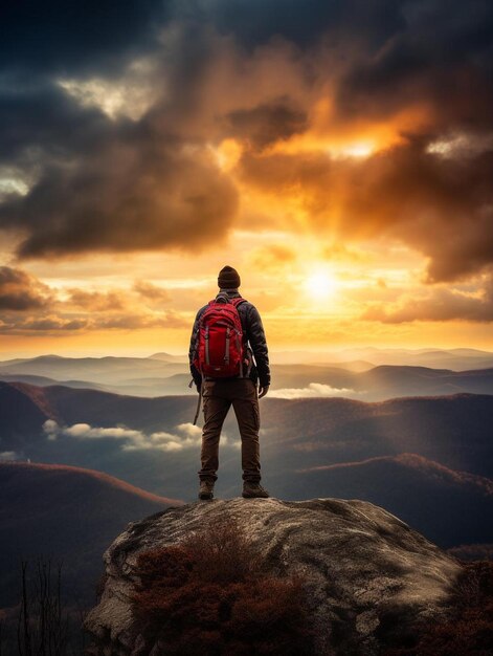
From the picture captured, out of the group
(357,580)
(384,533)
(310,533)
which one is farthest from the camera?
(384,533)

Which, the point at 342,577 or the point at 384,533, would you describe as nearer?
the point at 342,577

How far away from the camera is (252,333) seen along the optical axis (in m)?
8.02

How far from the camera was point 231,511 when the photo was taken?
7551 millimetres

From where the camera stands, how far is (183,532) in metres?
7.37

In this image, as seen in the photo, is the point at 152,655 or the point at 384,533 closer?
the point at 152,655

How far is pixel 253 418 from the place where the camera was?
816 centimetres

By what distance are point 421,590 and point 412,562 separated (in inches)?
42.4

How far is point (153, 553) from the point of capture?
6180mm

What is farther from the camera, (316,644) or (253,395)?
(253,395)

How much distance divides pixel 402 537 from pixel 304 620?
11.6ft

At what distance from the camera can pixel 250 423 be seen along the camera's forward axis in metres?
8.08

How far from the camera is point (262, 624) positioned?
15.1 feet

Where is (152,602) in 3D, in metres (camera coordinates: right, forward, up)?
(-1.04, 5.18, -3.03)

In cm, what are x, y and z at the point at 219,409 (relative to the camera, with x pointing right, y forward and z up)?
(-48, 830, -144)

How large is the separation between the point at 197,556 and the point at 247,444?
2408mm

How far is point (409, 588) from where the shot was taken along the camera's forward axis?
16.9ft

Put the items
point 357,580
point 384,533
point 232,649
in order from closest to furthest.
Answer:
point 232,649
point 357,580
point 384,533

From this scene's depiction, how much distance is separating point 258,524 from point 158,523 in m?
2.28

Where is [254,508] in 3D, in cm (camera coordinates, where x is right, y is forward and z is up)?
(14, 757, -292)

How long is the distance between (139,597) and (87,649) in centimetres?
196

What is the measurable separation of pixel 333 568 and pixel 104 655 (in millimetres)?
3130

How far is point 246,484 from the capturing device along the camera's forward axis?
828 centimetres
